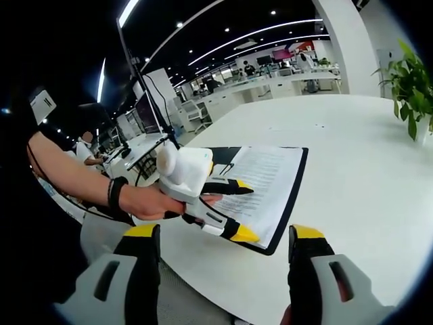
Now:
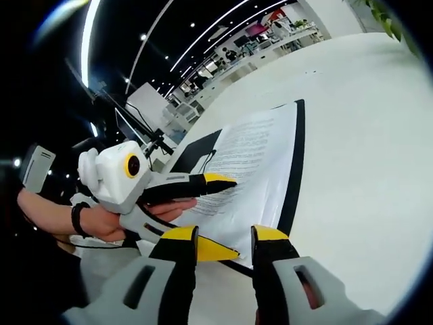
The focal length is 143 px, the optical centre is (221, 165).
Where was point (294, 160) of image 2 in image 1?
[293, 189]
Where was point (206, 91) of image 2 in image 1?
[216, 98]
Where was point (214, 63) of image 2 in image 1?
[230, 71]
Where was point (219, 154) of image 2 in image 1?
[237, 168]
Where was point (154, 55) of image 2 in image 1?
[181, 45]
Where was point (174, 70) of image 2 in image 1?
[191, 65]
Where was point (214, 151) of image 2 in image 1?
[232, 164]
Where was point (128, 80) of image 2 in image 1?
[148, 59]
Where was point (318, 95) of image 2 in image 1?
[319, 149]
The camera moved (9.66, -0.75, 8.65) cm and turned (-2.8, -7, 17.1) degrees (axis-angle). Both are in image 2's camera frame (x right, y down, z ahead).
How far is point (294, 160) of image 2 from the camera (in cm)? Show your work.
Match in image 1: (293, 189)
Lens distortion: too large to triangulate
Depth by eye ≈ 17.3 cm
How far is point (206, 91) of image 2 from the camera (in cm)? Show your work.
Match in image 1: (216, 98)
Lens distortion: too large to triangulate
Depth by eye ≈ 260.2 cm
